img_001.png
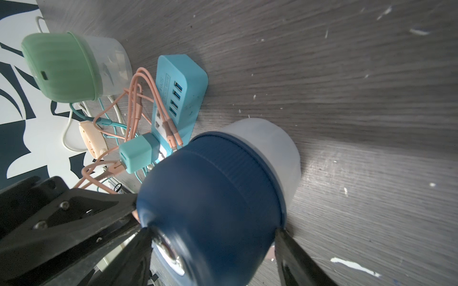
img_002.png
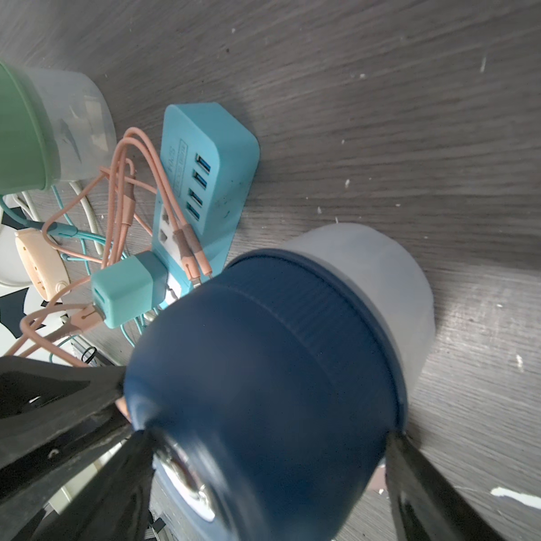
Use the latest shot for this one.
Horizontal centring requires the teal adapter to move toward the right.
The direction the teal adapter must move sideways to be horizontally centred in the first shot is right.
